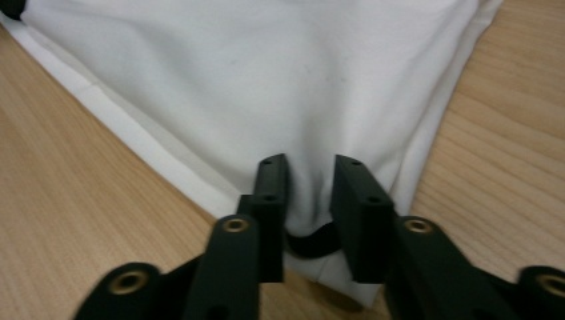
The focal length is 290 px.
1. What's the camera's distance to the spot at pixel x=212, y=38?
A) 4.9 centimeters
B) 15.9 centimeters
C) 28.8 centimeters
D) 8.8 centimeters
B
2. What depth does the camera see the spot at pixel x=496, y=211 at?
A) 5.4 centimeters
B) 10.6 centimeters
B
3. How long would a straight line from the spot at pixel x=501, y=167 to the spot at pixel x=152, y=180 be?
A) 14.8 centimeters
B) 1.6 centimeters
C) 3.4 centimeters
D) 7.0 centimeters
A
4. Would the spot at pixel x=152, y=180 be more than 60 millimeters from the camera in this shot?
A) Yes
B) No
A
